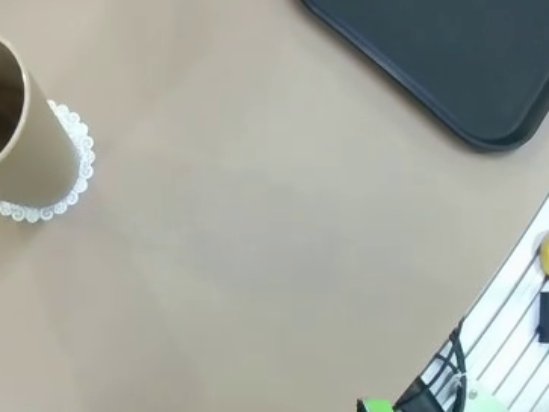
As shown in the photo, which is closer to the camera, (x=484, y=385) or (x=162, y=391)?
(x=162, y=391)

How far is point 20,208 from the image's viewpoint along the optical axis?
390 millimetres

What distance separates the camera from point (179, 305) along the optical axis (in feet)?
1.309

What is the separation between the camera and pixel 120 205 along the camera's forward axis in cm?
40.3

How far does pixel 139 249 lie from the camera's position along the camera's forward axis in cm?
40.1

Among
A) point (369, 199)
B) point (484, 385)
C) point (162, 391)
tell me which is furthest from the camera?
point (484, 385)

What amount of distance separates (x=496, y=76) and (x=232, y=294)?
0.981 feet

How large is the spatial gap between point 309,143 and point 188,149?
94 millimetres

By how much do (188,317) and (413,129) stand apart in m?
0.235

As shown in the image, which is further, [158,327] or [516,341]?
[516,341]

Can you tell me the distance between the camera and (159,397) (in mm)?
388

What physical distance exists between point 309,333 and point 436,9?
0.989 feet

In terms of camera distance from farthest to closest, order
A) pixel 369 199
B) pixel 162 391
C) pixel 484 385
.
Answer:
pixel 484 385
pixel 369 199
pixel 162 391

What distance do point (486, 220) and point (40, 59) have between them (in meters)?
0.391

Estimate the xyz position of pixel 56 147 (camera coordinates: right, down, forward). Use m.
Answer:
(-0.134, -0.038, 0.321)

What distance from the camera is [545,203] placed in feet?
2.007

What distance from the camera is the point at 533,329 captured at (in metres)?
0.584

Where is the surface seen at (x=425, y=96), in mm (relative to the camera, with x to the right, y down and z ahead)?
(125, -91, 436)

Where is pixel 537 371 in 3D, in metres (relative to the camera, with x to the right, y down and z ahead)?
(0.314, 0.188, 0.576)

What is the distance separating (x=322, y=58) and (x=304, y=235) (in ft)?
0.479

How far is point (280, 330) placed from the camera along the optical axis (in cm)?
40.6

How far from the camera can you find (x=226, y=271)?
1.335 ft

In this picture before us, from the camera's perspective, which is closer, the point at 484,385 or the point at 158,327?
the point at 158,327
